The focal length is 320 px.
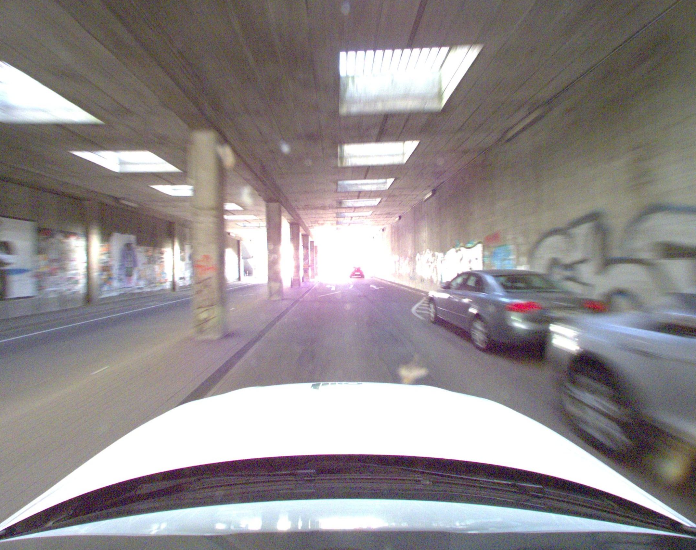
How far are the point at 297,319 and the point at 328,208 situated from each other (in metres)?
10.9

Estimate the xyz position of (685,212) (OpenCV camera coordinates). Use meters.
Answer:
(4.59, -0.84, 4.51)

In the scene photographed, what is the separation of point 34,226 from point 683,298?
52.5 ft

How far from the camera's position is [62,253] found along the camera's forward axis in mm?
11826

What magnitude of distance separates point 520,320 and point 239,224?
23.0 m

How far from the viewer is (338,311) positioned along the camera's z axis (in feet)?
33.6

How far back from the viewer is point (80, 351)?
5.83 m

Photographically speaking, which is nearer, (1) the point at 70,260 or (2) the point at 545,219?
(2) the point at 545,219

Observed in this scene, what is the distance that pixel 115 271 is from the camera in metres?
14.8

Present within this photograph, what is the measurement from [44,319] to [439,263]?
1505 centimetres

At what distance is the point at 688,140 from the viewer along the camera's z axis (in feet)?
14.6

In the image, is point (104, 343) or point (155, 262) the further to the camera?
point (155, 262)

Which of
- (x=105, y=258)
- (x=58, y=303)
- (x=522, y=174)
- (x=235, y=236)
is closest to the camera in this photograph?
(x=522, y=174)

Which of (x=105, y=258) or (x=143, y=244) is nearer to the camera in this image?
(x=105, y=258)

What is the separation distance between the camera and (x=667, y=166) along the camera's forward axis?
15.5 feet

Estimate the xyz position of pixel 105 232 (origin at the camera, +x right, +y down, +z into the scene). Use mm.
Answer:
(-11339, -1966, 14091)

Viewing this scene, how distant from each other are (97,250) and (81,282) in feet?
5.00

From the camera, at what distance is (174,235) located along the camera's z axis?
65.6ft

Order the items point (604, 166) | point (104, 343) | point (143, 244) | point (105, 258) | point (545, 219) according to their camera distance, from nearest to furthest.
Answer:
point (604, 166) → point (104, 343) → point (545, 219) → point (105, 258) → point (143, 244)

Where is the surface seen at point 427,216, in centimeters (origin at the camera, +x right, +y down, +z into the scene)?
(407, -302, 1643)

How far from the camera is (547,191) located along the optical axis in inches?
287

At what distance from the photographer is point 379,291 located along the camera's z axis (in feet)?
59.8

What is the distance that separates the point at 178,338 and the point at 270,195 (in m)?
7.14
